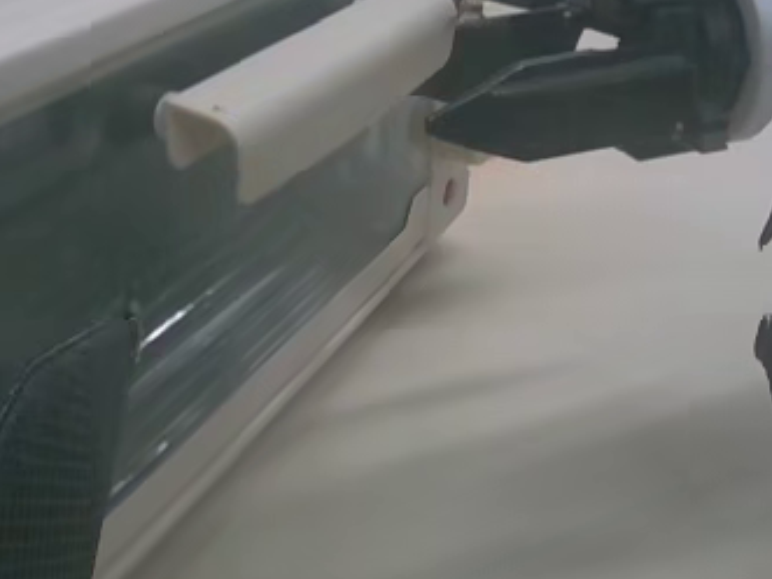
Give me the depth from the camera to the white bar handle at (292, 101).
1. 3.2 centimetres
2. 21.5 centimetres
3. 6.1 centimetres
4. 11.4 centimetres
2
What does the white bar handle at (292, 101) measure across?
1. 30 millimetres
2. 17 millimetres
1
